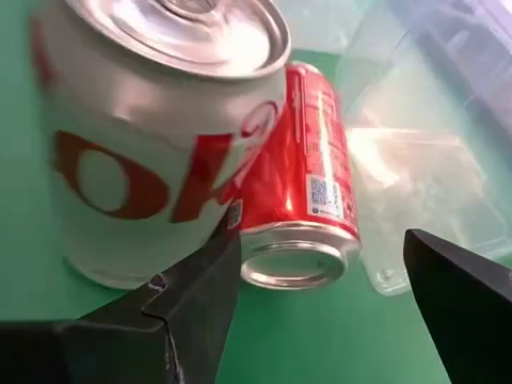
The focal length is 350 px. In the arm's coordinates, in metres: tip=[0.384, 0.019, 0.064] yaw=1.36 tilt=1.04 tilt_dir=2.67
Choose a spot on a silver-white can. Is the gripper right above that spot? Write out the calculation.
Silver-white can: pixel (142, 160)
Going straight down, the gripper lands at: (251, 320)
Gap right in the picture: about -0.058 m
Gap up in the picture: about 0.005 m
Picture right, in the arm's axes = (cos(yaw), sin(yaw)) = (cos(1.36), sin(1.36)) = (0.209, 0.978)
Picture up, in the arm's axes = (-sin(yaw), cos(yaw)) = (-0.978, 0.209)
Move = gap right * picture right + gap up * picture up = -0.058 * (0.209, 0.978) + 0.005 * (-0.978, 0.209) = (-0.017, -0.056) m
Target = tip + move = (0.384, 0.019) + (-0.017, -0.056) = (0.367, -0.037) m
Length of the move = sqrt((-0.017)^2 + (-0.056)^2) = 0.059 m
Lined up (within 0.02 m)? 0.059 >= 0.02, so no
